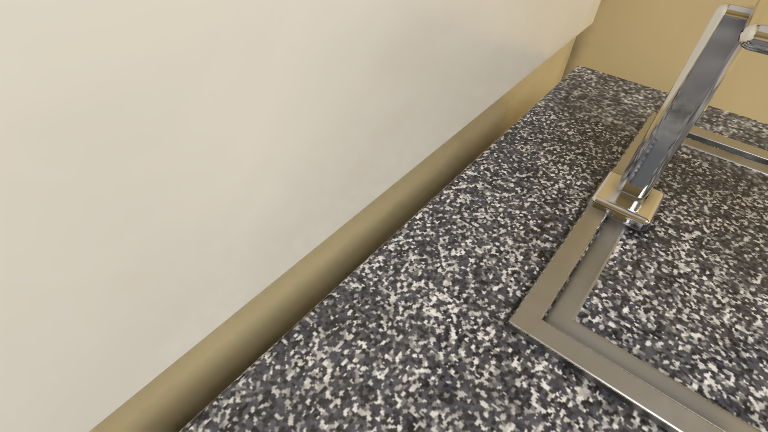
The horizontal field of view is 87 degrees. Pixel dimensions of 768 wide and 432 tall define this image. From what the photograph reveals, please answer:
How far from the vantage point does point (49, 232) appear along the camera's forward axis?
0.774 feet

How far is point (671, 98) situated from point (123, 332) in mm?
595

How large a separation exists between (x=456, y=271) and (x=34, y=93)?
0.418 metres

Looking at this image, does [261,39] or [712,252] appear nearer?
[261,39]

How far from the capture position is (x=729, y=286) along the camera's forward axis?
49.0cm

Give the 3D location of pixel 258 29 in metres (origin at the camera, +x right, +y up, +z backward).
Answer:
(-0.086, 0.128, -0.279)

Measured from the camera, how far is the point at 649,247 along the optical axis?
531mm

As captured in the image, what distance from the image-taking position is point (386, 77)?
42.0cm

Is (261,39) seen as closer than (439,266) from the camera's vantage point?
Yes

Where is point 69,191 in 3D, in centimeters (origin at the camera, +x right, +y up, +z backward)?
(-18.1, 1.4, -23.4)

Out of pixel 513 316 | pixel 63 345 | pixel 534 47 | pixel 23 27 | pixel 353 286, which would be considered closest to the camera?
pixel 23 27

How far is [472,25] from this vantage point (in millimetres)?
509

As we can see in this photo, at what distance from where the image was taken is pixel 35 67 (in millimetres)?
196

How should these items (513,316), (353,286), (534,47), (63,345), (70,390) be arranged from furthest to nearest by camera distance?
(534,47), (353,286), (513,316), (70,390), (63,345)

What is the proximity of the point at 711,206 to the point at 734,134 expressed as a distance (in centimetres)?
23.0

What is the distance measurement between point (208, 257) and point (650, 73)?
1.200 m

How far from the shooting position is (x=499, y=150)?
2.204ft

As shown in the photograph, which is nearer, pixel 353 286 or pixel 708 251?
pixel 353 286

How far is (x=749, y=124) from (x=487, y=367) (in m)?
0.714

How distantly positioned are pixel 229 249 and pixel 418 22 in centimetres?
29.2

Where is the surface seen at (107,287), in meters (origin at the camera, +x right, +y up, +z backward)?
(-0.192, -0.050, -0.282)

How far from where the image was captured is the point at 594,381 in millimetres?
405

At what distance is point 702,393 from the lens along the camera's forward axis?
40.1 cm
